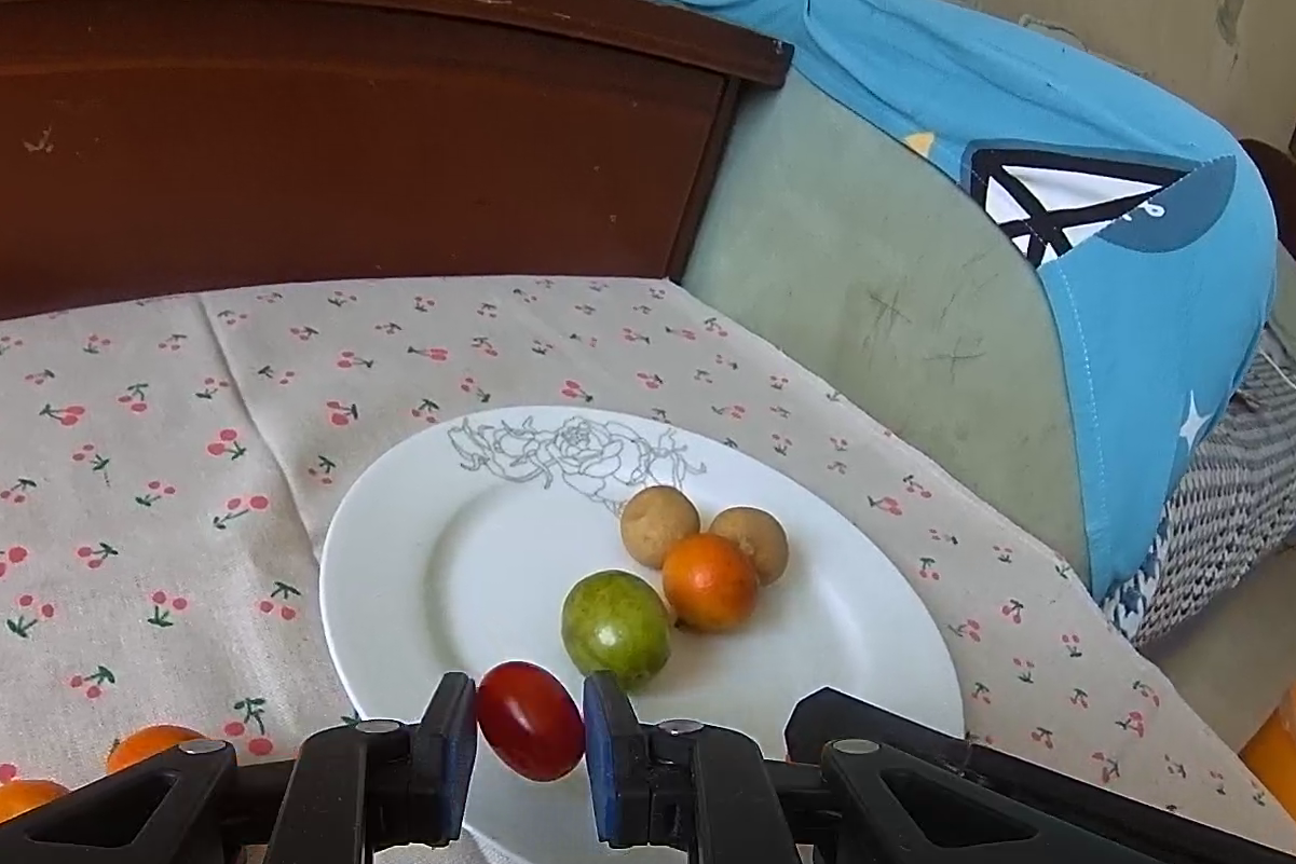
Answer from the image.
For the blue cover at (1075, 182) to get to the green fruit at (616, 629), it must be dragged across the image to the left.
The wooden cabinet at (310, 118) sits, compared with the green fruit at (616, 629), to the left in the photo.
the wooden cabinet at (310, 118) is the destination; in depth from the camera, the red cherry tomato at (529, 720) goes farther
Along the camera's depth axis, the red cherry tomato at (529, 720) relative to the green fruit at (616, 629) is closer.
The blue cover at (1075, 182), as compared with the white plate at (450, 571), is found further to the right in the image.
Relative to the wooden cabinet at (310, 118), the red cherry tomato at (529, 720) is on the right in the image.
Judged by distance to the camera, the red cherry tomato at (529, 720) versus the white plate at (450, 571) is closer.
